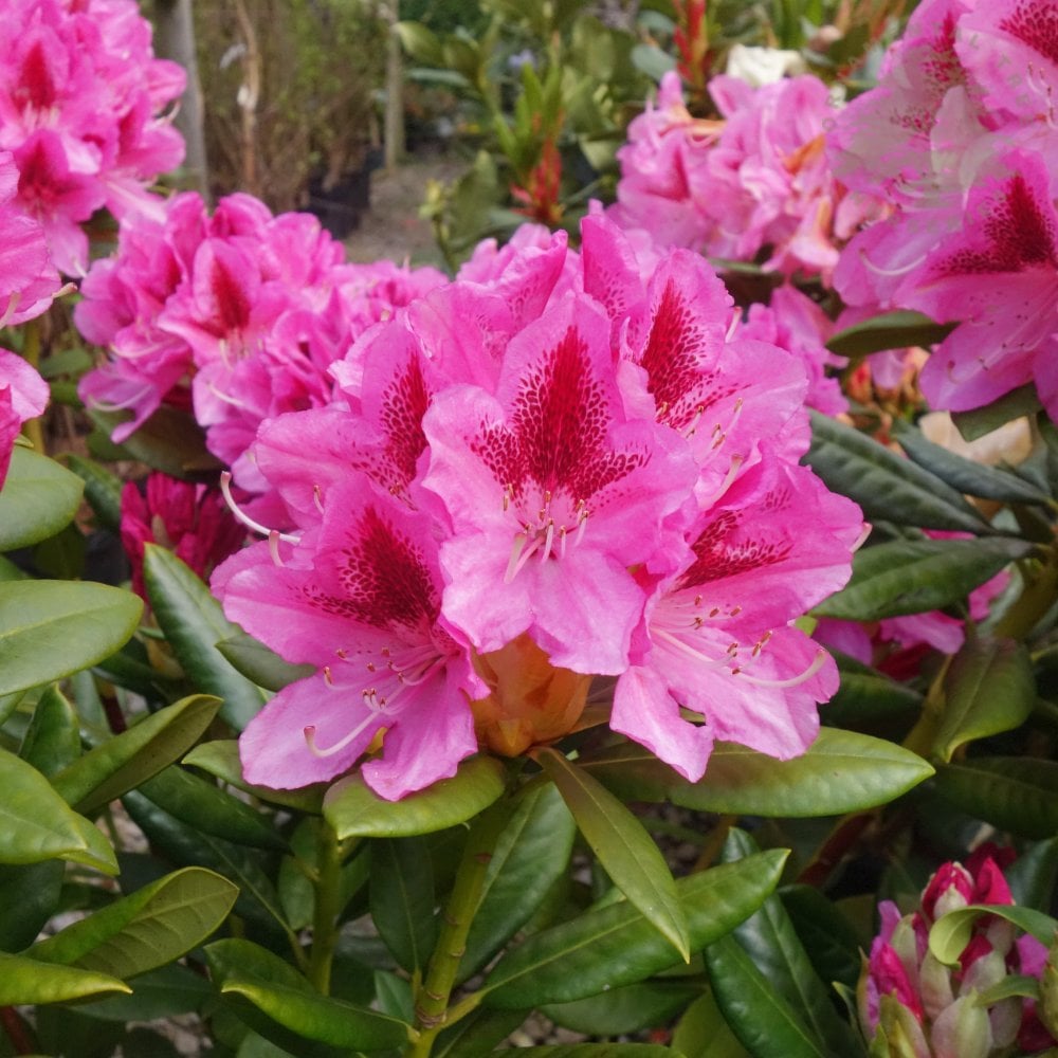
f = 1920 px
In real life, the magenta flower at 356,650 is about 76 mm long.
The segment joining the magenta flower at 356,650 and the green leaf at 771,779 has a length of 110 mm.
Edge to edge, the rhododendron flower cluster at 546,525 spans 144 mm.
